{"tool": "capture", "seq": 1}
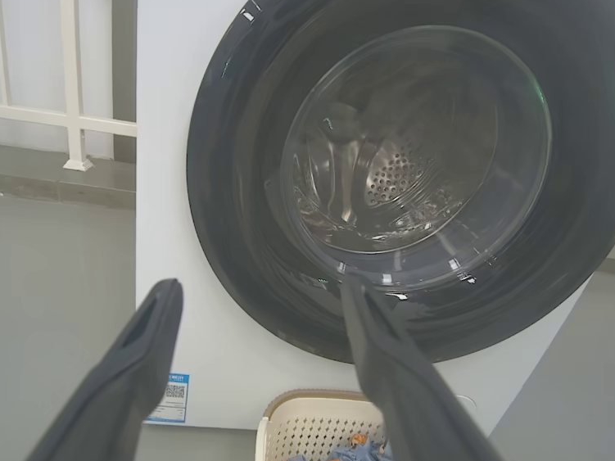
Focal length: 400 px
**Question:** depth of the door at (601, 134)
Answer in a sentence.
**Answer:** Measured from the camera, the door at (601, 134) is 16.3 inches away.

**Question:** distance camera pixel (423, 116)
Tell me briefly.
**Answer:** The camera sees pixel (423, 116) at a depth of 18.0 inches.

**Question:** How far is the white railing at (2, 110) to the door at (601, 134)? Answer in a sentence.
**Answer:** A string stretched from the white railing at (2, 110) to the door at (601, 134) would measure 50.1 inches.

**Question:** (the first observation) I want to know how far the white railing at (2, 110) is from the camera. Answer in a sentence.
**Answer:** Looking through the camera, the white railing at (2, 110) is about 39.3 inches away.

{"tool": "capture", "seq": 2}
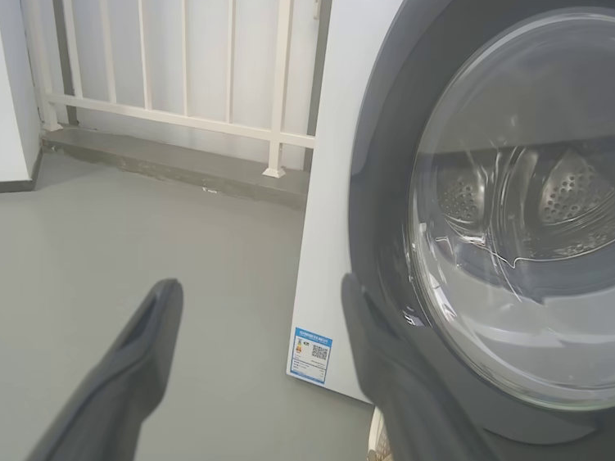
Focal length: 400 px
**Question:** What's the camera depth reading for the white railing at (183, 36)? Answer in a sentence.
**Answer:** The camera is separated from the white railing at (183, 36) by 48.7 inches.

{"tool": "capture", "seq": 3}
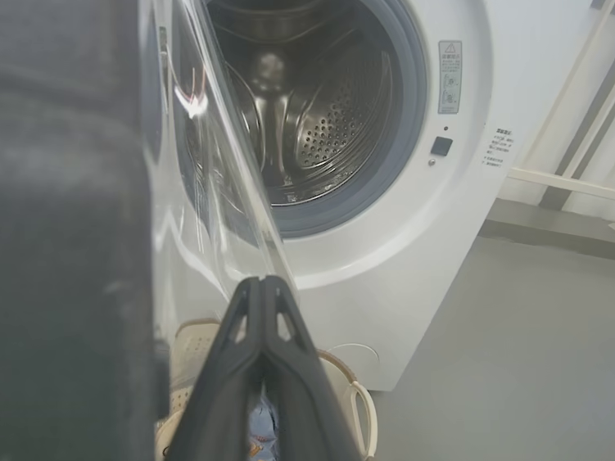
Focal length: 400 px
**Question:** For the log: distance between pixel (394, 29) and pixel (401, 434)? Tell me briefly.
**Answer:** The distance of pixel (394, 29) from pixel (401, 434) is about 24.1 inches.

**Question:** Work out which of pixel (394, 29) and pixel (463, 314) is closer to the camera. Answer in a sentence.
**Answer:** Out of pixel (394, 29) and pixel (463, 314), closest to the camera is pixel (394, 29).

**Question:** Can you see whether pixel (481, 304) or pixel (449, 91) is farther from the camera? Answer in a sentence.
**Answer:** Of pixel (481, 304) and pixel (449, 91), the one with the larger depth is pixel (481, 304).

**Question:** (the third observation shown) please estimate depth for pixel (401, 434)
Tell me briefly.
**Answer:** Pixel (401, 434) sits 27.3 inches from the camera.

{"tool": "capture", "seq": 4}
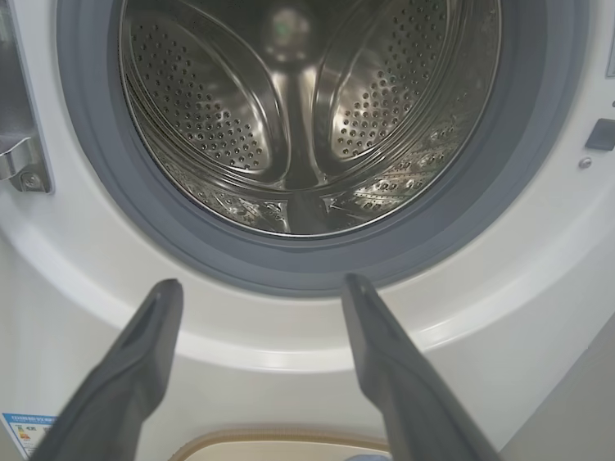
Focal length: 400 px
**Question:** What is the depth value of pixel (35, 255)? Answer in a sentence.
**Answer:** The estimated depth of pixel (35, 255) from the camera is 11.0 inches.

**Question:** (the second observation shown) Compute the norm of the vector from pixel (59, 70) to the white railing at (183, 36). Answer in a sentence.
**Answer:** The straight-line distance between pixel (59, 70) and the white railing at (183, 36) is 23.3 inches.

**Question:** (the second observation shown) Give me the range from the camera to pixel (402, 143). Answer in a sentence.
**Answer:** From where the picture was taken, pixel (402, 143) is about 19.4 inches away.

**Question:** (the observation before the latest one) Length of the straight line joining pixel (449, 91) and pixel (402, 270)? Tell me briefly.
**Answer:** The distance from pixel (449, 91) to pixel (402, 270) is 9.6 inches.

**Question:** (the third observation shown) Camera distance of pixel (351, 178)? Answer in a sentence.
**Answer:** The distance between the camera and pixel (351, 178) comes out to 20.8 inches.

